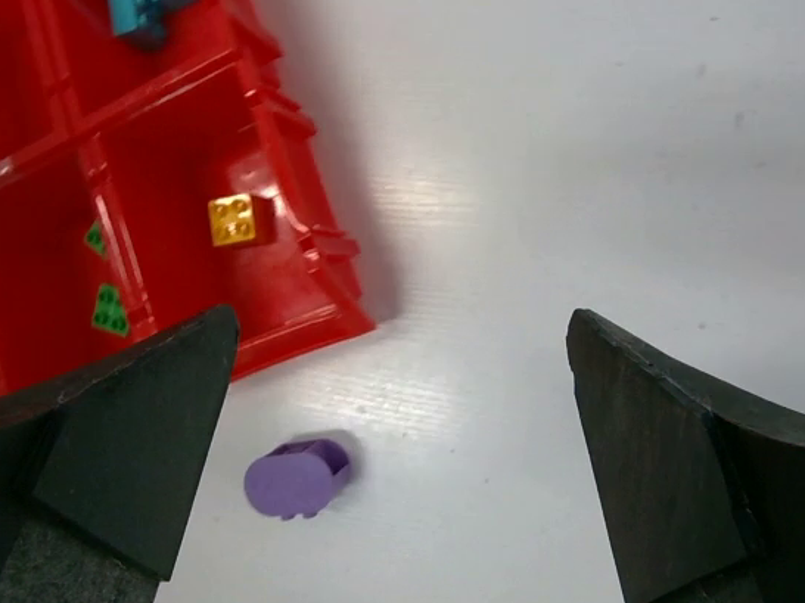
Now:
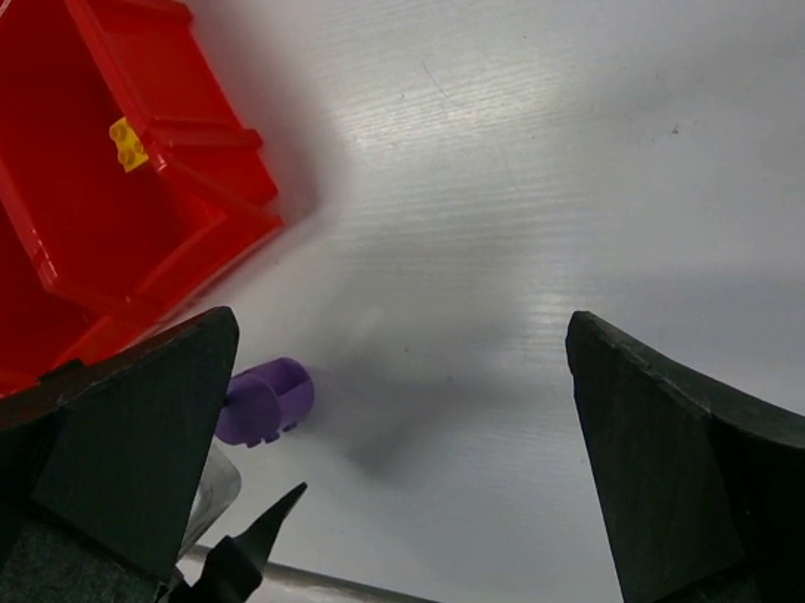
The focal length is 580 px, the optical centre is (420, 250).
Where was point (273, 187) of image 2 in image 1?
[359, 292]
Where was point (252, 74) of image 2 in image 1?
[361, 193]
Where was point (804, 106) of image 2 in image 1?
[785, 328]
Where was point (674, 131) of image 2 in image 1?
[699, 324]
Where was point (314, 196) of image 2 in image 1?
[395, 306]
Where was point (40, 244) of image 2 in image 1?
[144, 301]
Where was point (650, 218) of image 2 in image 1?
hidden
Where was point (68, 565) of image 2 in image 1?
on the gripper
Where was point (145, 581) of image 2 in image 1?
on the gripper
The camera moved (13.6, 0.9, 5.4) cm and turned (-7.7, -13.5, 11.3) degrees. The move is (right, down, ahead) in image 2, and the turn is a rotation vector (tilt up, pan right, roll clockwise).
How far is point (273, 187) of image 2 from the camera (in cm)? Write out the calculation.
In image 1: (359, 292)
Lens distortion: small
Corrected for the turn = (359, 292) rotated by (7.7, 13.5, -11.3) degrees = (497, 212)
Parallax in x = 497 - 273 = 224 px
Pixels from centre = 497 - 420 = 77 px
Depth = (focal length * move right - pixels from centre * move ahead) / parallax = (580 * 13.6 - 77 * 5.4) / 224 = (7888 - 415.8) / 224 = 7472.2 / 224 = 33.4 cm
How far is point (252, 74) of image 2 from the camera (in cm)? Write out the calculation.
In image 1: (361, 193)
Lens distortion: small
Corrected for the turn = (361, 193) rotated by (7.7, 13.5, -11.3) degrees = (480, 112)
Parallax in x = 480 - 252 = 228 px
Pixels from centre = 480 - 420 = 60 px
Depth = (focal length * move right - pixels from centre * move ahead) / parallax = (580 * 13.6 - 60 * 5.4) / 228 = (7888 - 324) / 228 = 7564 / 228 = 33.2 cm
